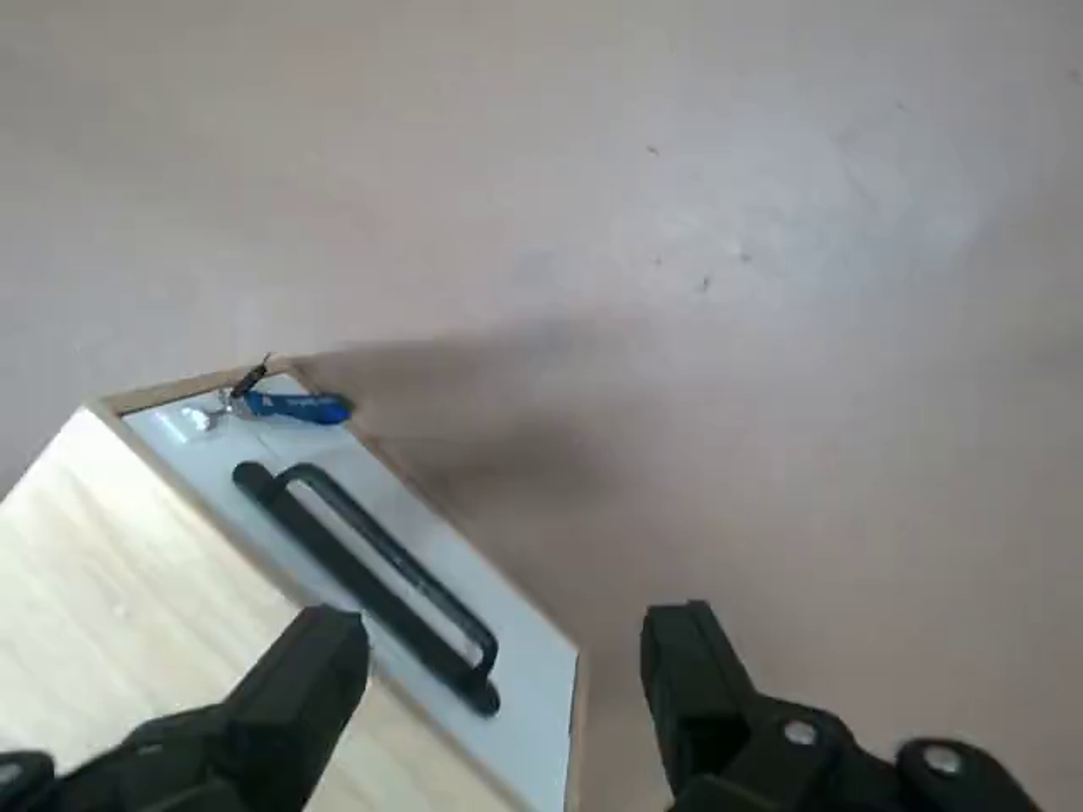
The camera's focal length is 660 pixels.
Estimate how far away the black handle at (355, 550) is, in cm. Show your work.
Physical size ≈ 16.6 cm
Edge pixels: (277, 475), (487, 676)
Size in the image = √((487 - 277)² + (676 - 475)²) = 291 px
Depth = focal length × physical size / size in the image = 660 × 16.6 / 291 = 37.6 cm
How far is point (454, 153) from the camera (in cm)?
47.4
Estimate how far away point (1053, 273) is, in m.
0.450
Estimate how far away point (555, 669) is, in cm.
47.9
